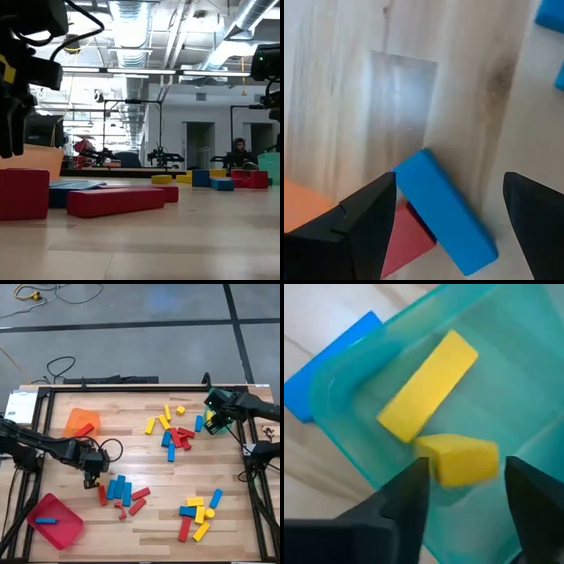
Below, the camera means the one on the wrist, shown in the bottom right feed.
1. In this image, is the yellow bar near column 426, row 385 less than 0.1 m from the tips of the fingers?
yep
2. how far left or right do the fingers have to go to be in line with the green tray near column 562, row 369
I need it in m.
right by 0.087 m
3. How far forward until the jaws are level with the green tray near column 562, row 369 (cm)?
about 11.2 cm
